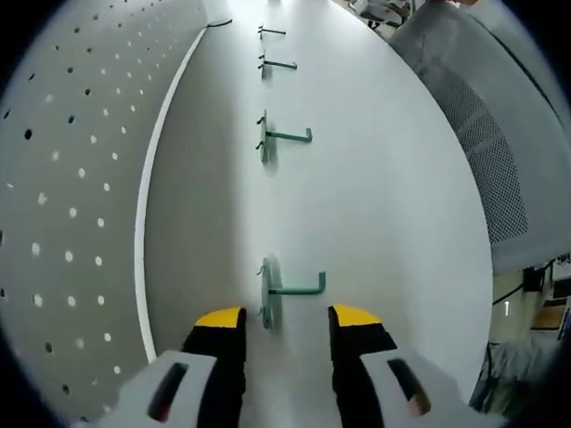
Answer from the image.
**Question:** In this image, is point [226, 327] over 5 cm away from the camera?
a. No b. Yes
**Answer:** b

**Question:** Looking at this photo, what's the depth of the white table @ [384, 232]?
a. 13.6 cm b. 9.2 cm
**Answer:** a

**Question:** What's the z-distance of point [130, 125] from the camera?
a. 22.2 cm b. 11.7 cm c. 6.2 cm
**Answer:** b

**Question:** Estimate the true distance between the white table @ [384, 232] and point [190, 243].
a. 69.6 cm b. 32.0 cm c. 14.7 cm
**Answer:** c

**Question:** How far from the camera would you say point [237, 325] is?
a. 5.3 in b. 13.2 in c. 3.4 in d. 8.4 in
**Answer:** c

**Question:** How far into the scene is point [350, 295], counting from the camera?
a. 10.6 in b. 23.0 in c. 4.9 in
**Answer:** c

